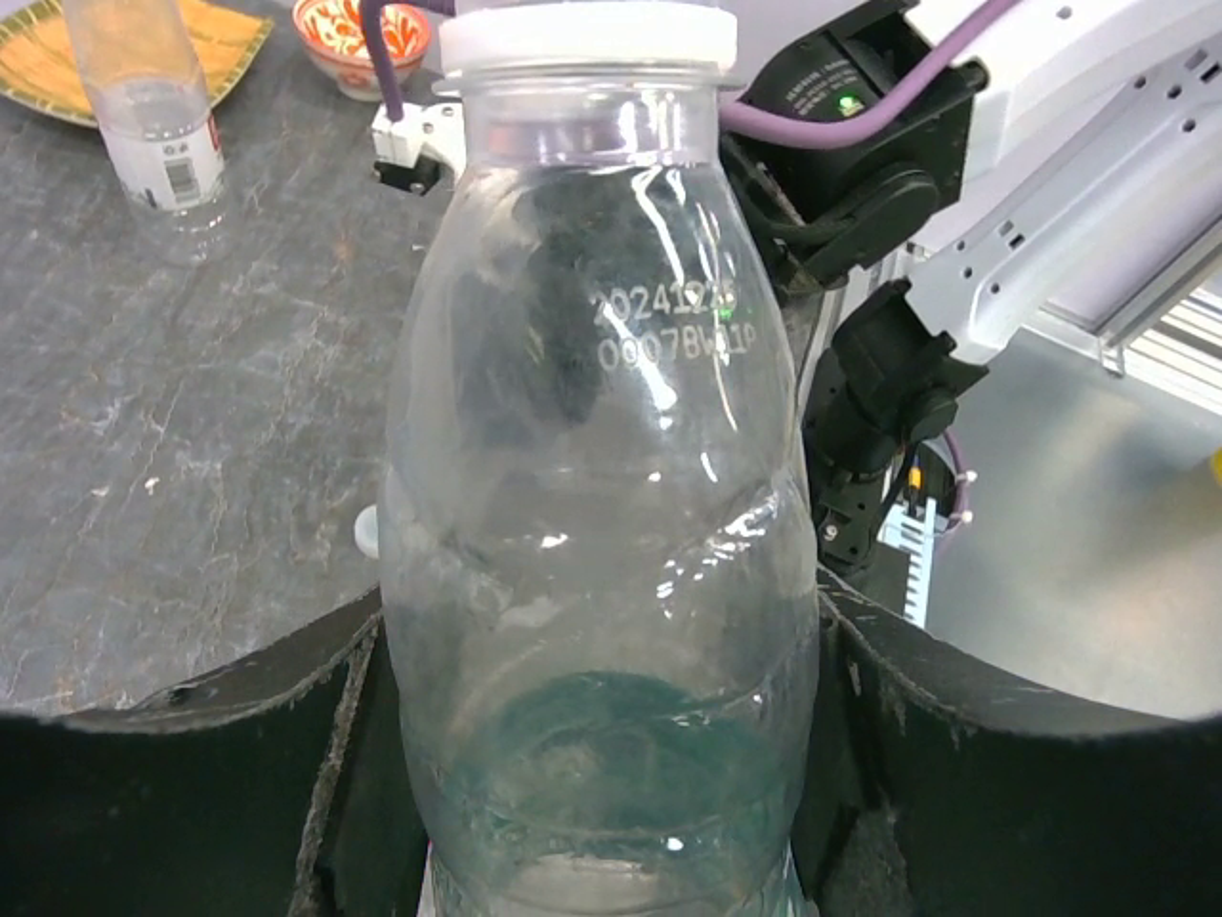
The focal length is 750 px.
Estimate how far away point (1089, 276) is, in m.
0.73
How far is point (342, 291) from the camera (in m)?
0.55
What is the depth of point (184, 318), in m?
0.51
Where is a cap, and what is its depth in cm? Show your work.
Pixel: (669, 33)
Edge pixels: (440, 40), (735, 33)
Apparent size = √((735 - 440)² + (40 - 33)²) = 295 px
Real size ≈ 3.0 cm
Distance = focal length · real size / apparent size = 750 · 3.0 / 295 = 7.6 cm
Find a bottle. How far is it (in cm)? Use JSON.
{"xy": [596, 533], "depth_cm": 7.6}
